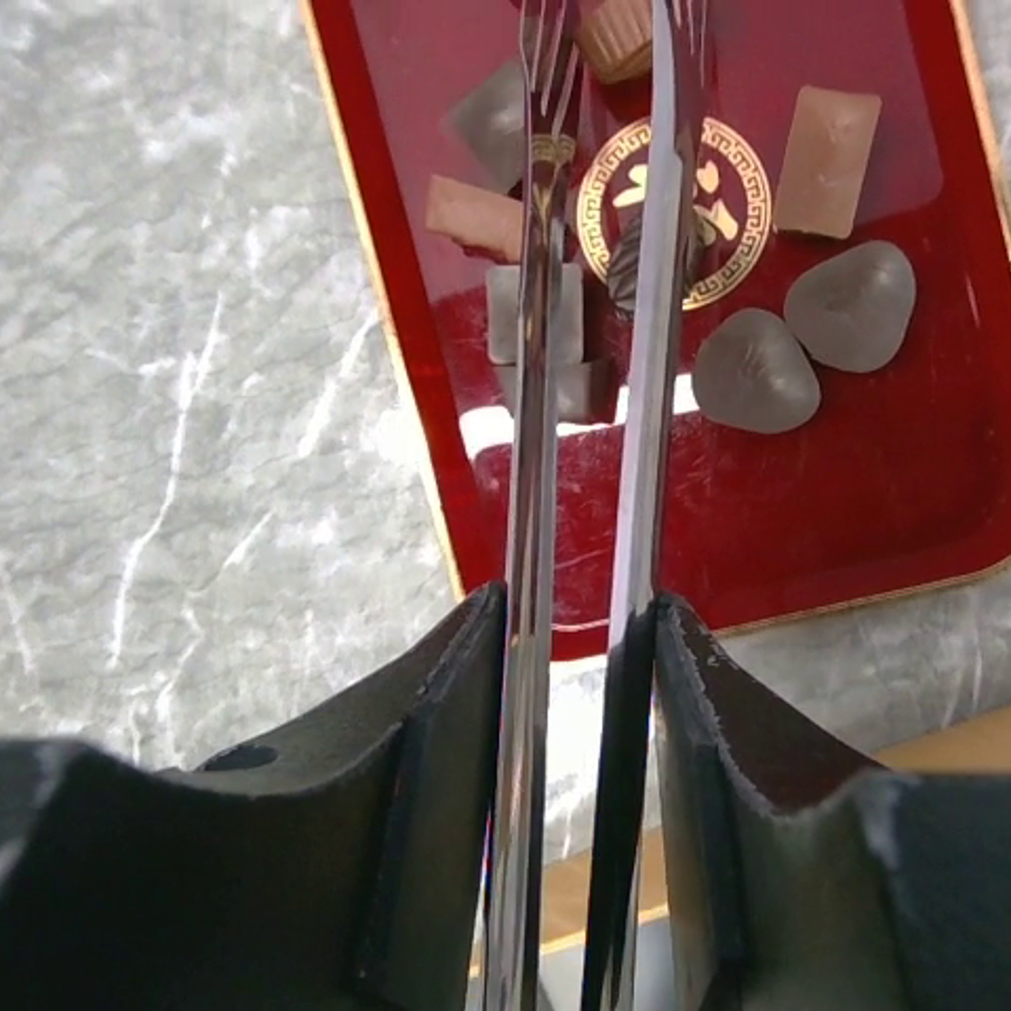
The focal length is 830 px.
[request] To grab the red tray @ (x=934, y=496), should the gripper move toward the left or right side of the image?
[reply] right
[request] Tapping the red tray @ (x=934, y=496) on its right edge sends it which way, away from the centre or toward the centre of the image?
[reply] toward the centre
